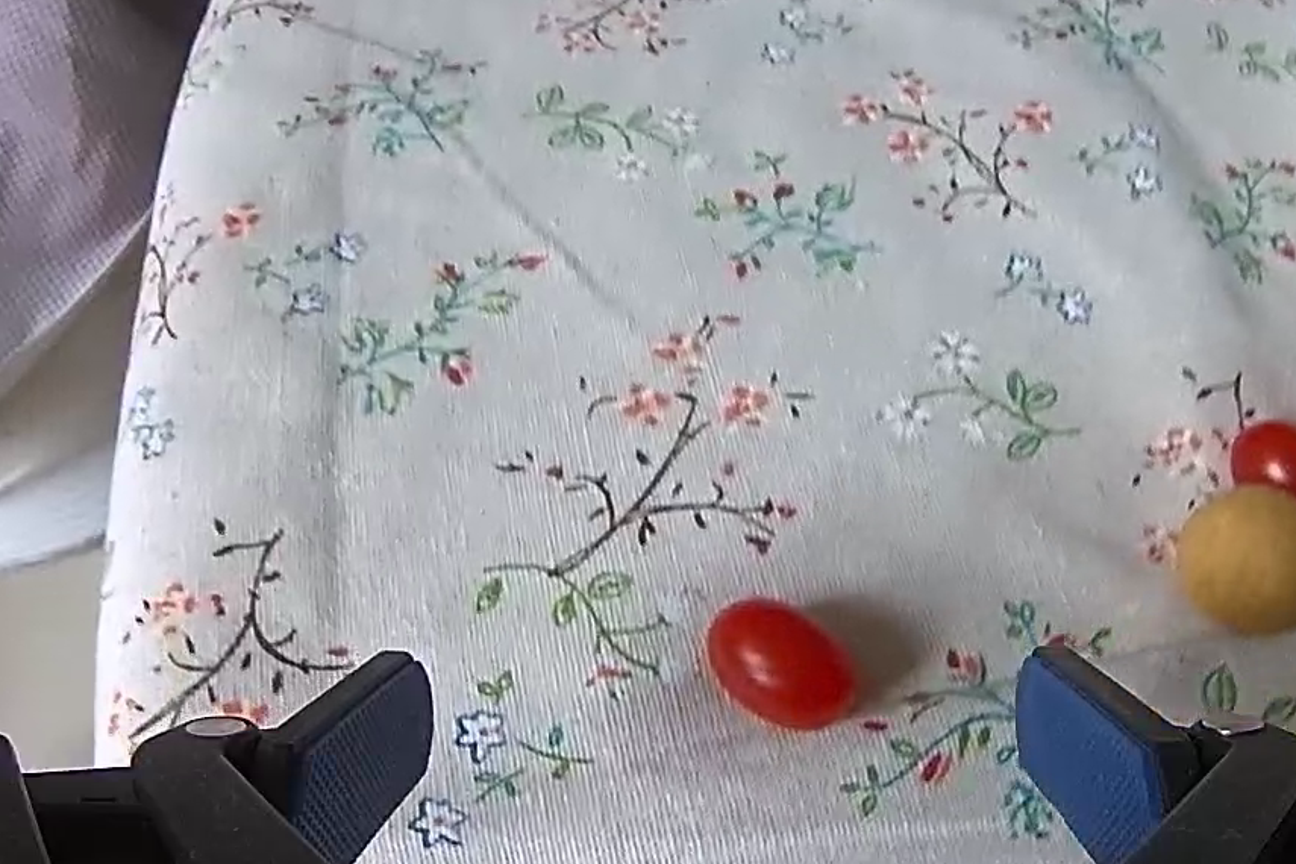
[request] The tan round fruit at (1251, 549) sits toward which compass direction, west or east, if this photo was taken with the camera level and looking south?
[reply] west
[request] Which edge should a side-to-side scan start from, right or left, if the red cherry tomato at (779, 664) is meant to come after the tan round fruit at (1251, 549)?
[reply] right
